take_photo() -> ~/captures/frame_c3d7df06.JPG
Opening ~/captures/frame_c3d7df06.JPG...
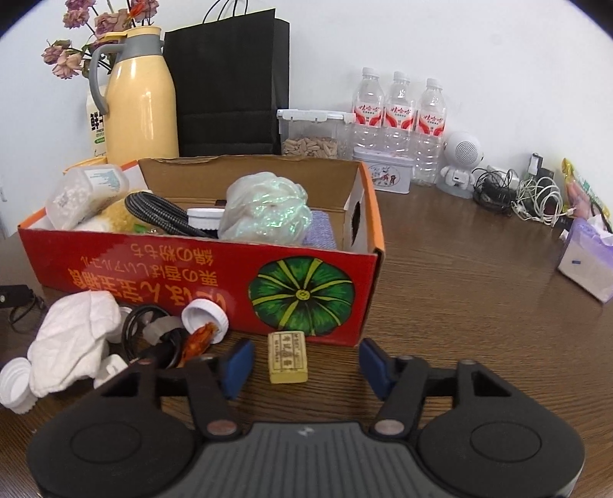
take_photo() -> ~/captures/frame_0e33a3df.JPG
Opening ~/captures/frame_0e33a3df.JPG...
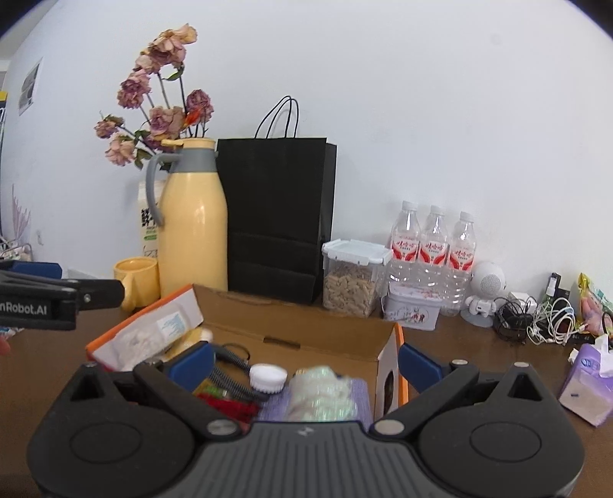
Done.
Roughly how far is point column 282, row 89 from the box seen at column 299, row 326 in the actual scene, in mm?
Roughly 537 mm.

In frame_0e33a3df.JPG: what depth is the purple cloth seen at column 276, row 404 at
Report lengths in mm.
Roughly 264 mm.

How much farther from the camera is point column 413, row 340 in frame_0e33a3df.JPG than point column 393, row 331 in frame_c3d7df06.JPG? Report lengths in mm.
277 mm.

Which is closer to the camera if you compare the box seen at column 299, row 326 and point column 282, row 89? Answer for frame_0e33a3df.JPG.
The box seen at column 299, row 326.

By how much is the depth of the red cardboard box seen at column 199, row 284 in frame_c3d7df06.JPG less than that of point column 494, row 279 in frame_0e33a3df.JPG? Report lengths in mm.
341 mm.

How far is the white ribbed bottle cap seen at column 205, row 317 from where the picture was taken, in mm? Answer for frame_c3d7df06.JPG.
Roughly 167 mm.

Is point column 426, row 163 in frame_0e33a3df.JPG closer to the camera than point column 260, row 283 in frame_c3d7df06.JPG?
No.

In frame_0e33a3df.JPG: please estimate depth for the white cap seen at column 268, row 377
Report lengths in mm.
Roughly 285 mm.

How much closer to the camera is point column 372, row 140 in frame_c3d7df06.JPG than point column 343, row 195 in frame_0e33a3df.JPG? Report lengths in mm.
120 mm.

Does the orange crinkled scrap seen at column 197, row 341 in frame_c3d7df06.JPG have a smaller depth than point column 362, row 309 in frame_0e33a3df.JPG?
Yes.

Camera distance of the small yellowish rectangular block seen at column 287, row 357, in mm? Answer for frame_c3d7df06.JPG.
Roughly 155 mm.

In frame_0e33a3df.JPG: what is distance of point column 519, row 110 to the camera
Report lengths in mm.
Roughly 427 mm.

